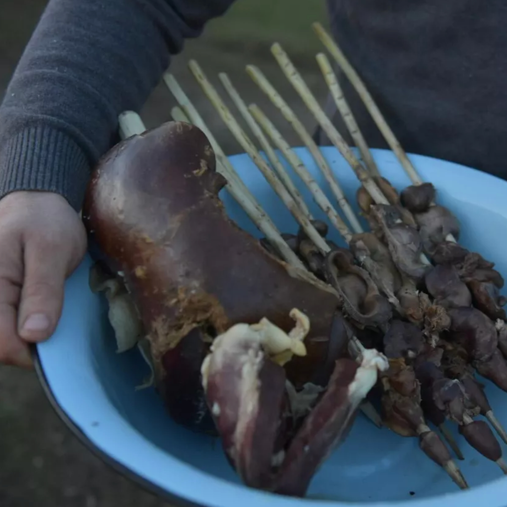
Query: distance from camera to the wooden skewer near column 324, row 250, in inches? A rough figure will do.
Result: 32 inches
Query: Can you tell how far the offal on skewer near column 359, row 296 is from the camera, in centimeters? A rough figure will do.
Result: 77 centimeters
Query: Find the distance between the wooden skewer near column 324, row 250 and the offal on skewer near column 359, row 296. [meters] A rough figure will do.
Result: 0.06 meters
